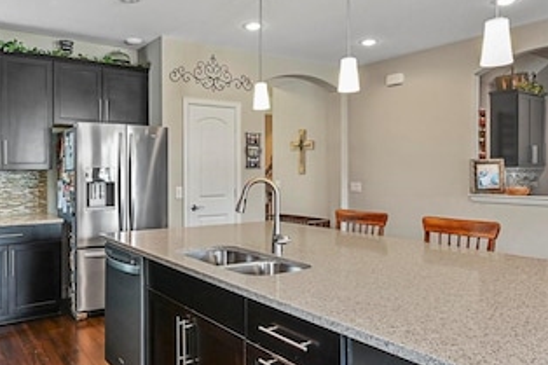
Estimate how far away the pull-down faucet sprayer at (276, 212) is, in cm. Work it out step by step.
Edge pixels: (242, 187), (290, 239)
Real span ≈ 36.3 cm
Span in pixels = √((290 - 242)² + (239 - 187)²) = 71 px
Focal length ≈ 470 px
Depth = focal length · real span / span in pixels = 470 · 36.3 / 71 = 240.3 cm
